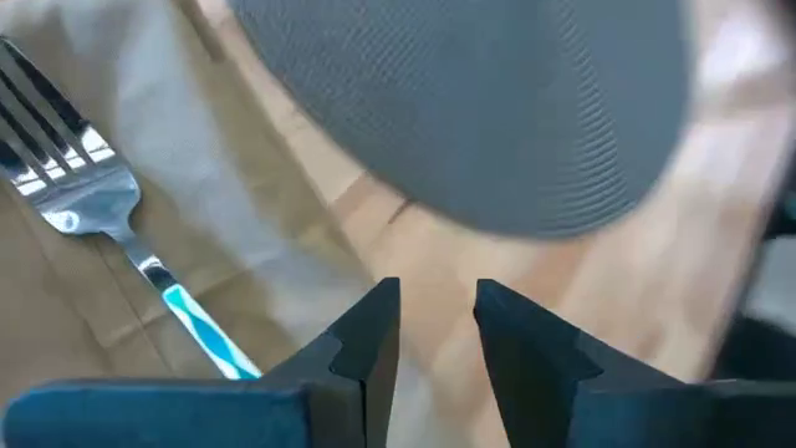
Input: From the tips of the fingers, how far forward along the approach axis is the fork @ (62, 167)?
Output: ~3.6 cm
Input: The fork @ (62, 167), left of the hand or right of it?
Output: left
